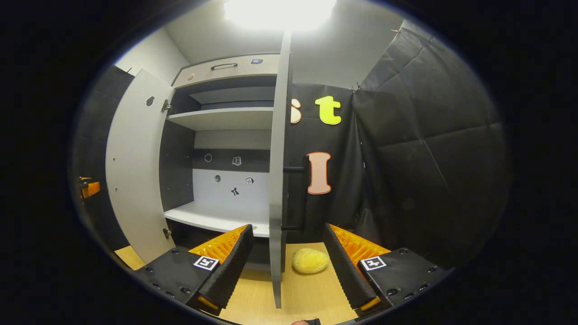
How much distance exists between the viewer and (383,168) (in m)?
0.193

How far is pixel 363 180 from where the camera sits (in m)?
0.259

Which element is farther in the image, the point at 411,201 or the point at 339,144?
the point at 339,144

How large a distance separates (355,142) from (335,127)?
5.5 cm

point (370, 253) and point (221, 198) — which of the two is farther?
point (221, 198)

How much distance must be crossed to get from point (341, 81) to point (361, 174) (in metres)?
0.255

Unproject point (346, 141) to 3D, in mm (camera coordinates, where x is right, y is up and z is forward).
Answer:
(116, 58, 279)

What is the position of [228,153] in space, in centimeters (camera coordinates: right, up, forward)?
(-8.7, 2.0, 19.2)

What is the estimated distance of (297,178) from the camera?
0.268 meters

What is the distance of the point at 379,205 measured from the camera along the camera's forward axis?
0.210 metres

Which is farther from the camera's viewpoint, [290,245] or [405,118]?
[290,245]

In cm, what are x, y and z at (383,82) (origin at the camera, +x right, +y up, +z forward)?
(14.3, 14.5, 15.1)

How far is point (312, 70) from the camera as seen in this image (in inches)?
11.00

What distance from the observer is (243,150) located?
19.4cm

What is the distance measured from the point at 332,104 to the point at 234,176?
25.3cm

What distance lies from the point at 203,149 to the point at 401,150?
275 millimetres

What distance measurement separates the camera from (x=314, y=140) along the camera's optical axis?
0.895 feet

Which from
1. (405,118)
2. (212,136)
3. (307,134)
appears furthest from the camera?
(307,134)

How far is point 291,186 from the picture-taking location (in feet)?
0.881

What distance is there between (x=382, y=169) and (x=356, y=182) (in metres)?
0.078

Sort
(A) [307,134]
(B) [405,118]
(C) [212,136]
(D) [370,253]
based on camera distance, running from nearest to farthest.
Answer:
(D) [370,253]
(B) [405,118]
(C) [212,136]
(A) [307,134]

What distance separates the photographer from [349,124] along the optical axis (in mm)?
279

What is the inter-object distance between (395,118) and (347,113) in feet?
0.480
